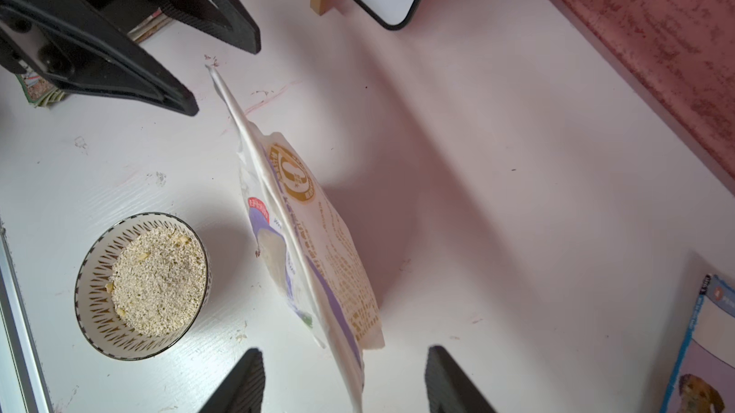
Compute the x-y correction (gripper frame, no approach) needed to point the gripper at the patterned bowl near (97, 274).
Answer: left 8.7 inches / down 3.8 inches
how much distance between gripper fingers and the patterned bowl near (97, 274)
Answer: roughly 11.2 inches
